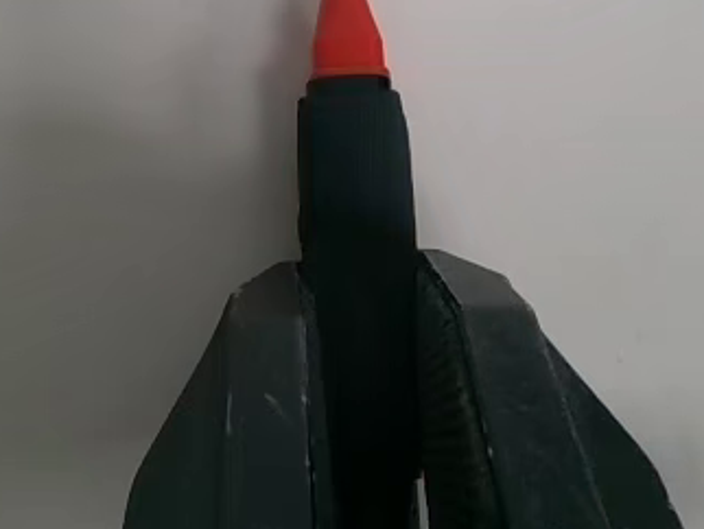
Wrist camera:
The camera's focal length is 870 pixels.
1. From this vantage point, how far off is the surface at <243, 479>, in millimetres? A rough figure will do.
approx. 63 mm
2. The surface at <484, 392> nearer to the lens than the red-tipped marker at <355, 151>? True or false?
true
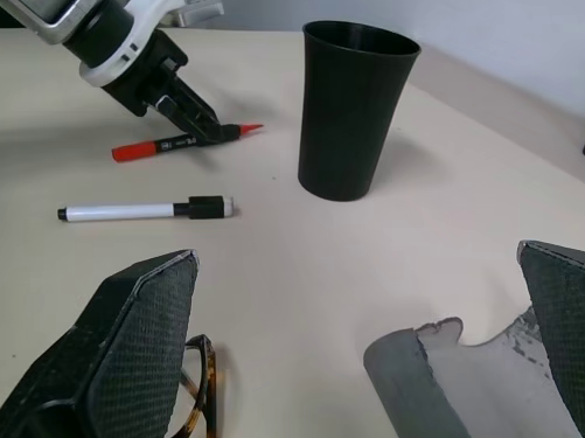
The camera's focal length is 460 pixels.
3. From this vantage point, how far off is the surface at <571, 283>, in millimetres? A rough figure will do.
approx. 78 mm
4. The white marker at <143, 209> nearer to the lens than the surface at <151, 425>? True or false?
false
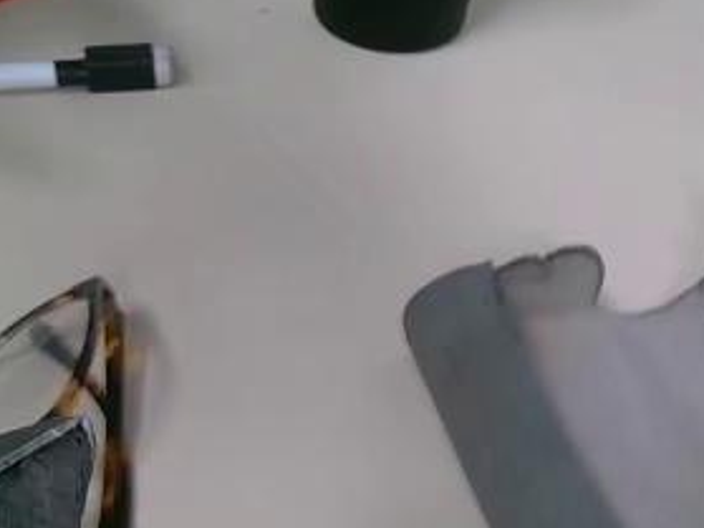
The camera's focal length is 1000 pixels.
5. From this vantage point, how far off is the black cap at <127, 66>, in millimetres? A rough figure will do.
approx. 343 mm
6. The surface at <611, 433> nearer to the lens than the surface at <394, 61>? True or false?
true
